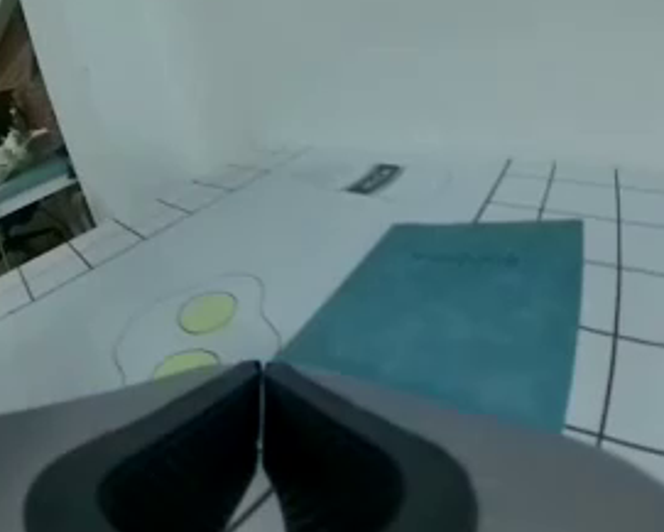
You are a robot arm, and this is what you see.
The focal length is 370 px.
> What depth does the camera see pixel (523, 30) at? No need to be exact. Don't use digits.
thirty-three centimetres
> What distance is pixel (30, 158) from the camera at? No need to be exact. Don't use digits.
one hundred two centimetres
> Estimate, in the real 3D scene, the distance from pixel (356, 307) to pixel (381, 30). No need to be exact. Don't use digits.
thirty-six centimetres
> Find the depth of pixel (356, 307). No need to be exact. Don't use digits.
twenty-six centimetres
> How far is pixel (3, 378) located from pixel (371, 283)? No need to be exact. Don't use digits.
thirty centimetres
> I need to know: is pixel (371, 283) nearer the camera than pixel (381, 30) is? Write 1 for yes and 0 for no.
1
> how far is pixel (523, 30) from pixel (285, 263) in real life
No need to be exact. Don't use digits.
thirty-four centimetres
